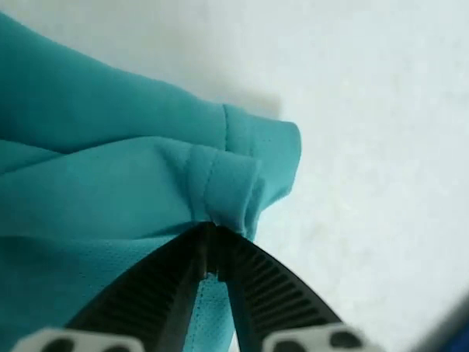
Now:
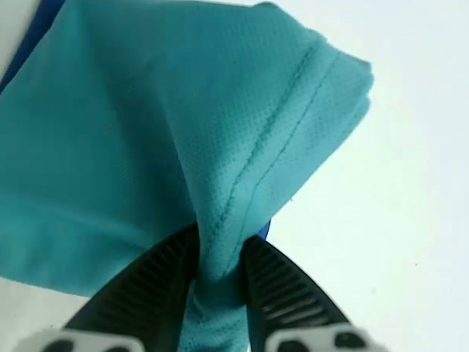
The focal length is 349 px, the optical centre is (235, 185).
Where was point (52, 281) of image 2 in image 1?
out of view
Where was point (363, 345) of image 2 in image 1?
on the gripper
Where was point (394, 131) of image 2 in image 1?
out of view
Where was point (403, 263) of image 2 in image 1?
out of view
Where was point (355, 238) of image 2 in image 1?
out of view
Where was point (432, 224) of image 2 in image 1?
out of view
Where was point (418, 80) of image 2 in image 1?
out of view
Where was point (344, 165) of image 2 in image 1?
out of view
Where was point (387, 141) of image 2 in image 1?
out of view
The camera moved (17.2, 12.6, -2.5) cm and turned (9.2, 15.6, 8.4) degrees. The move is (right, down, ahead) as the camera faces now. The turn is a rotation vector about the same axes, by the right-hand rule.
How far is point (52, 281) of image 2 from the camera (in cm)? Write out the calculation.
In image 1: out of view, so can't triangulate
Estimated depth: about 18.2 cm
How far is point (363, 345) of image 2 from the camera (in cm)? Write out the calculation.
In image 1: it moves with the camera, so can't triangulate
Estimated depth: about 7.4 cm
